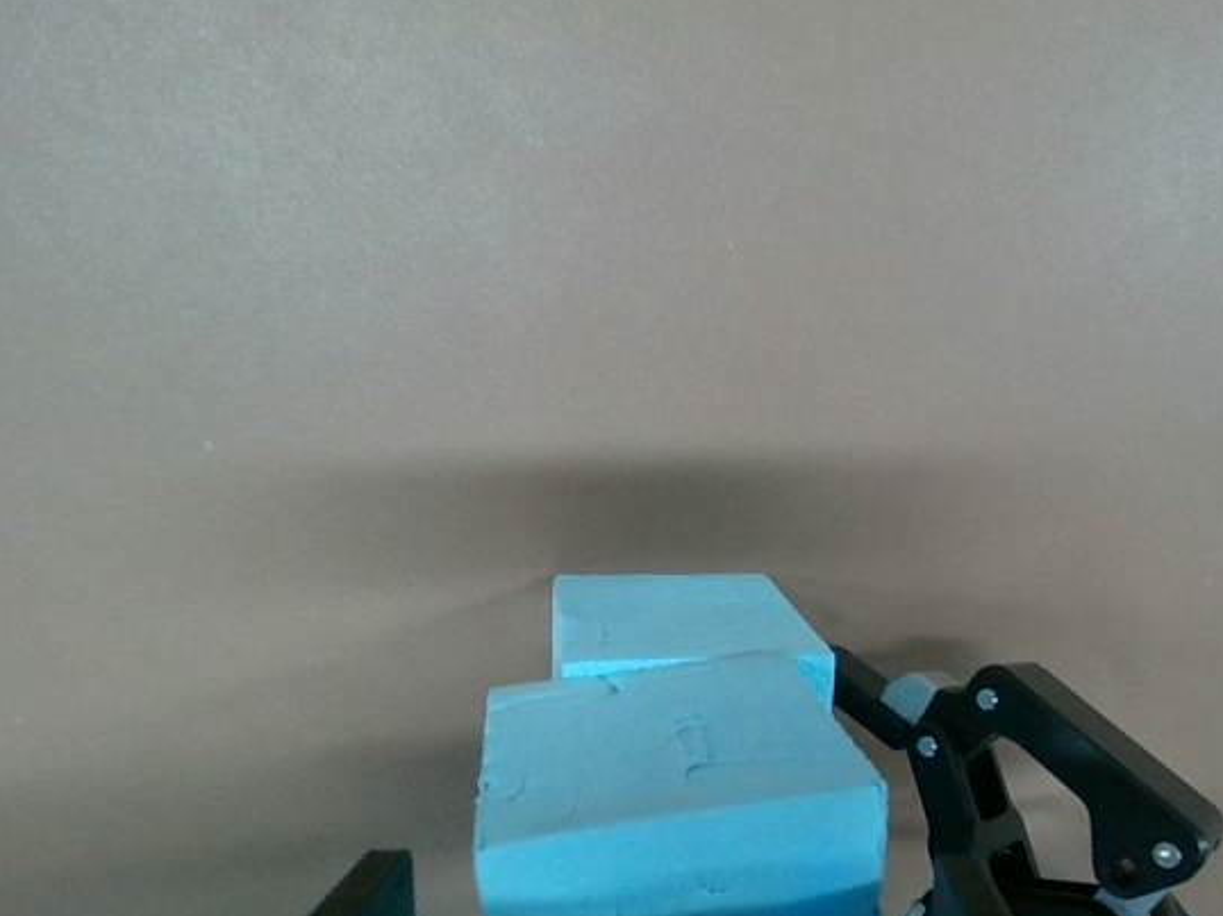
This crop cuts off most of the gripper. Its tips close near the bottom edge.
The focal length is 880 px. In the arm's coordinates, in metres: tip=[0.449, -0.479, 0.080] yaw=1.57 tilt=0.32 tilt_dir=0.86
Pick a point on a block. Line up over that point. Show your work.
Block: pixel (683, 839)
Spot straight below the gripper: (677, 874)
Error right in the image ≈ -0.004 m
Error up in the image ≈ 0.028 m
Image right, in the arm's axes = (cos(yaw), sin(yaw)) = (cos(1.57), sin(1.57)) = (0.001, 1.000)
Image up, in the arm's axes = (-sin(yaw), cos(yaw)) = (-1.000, 0.001)
Move = error right × image right + error up × image up = -0.004 × (0.001, 1.000) + 0.028 × (-1.000, 0.001) = (-0.028, -0.004) m
Goal = tip + move = (0.449, -0.479) + (-0.028, -0.004) = (0.421, -0.483) m
Distance to move = √((-0.028)² + (-0.004)²) = 0.028 m
Lined up before the move (within 0.02 m)? 0.028 ≥ 0.02, so no
